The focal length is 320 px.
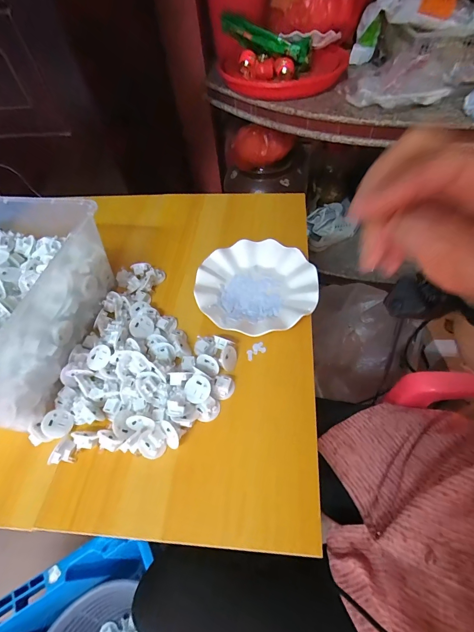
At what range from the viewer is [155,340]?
0.44 metres

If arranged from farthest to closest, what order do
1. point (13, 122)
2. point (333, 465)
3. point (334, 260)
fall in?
point (334, 260) > point (13, 122) > point (333, 465)

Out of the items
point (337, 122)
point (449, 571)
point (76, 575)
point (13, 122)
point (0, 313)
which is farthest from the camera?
point (337, 122)

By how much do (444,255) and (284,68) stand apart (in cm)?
91.6

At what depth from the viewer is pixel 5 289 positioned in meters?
0.44

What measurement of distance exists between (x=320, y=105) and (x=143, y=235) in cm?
60.1

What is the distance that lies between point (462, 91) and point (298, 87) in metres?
0.38

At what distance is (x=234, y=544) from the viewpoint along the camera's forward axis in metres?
0.33

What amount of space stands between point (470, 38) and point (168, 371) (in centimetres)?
99.2

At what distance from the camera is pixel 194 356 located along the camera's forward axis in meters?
0.45

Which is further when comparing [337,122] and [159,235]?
[337,122]

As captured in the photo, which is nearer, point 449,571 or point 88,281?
point 449,571

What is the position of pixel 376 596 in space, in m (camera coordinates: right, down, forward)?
(0.153, 0.306, 0.351)

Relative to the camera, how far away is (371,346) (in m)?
0.84

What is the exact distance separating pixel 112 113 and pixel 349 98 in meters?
0.86

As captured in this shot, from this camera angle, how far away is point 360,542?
0.40 meters

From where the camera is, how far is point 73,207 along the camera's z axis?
0.44 metres

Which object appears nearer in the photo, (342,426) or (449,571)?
(449,571)

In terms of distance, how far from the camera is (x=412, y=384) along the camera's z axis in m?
0.47

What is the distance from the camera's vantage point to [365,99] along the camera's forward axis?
0.73 m

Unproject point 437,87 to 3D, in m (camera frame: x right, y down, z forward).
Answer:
(0.461, -0.526, 0.705)

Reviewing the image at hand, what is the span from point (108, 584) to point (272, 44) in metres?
1.32

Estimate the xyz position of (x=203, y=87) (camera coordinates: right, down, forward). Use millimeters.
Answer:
(-115, -783, 1078)
